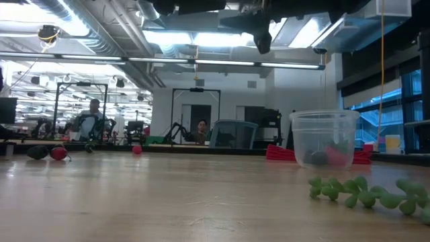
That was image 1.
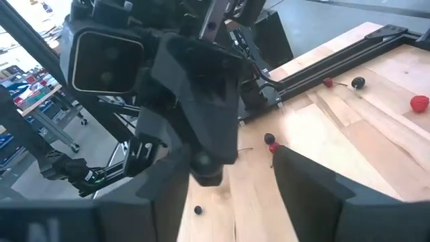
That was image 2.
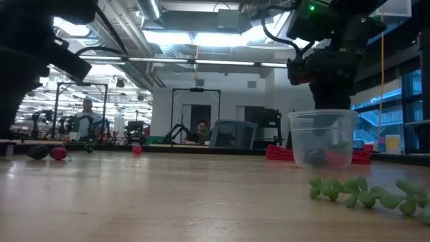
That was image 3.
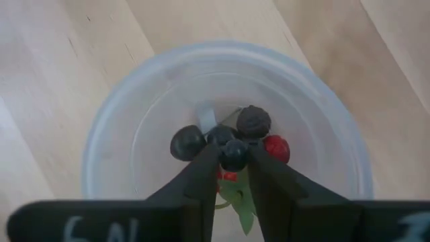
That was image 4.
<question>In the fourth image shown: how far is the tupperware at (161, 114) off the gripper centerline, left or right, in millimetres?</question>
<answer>left: 52 mm</answer>
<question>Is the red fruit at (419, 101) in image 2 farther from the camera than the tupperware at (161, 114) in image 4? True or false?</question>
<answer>true</answer>
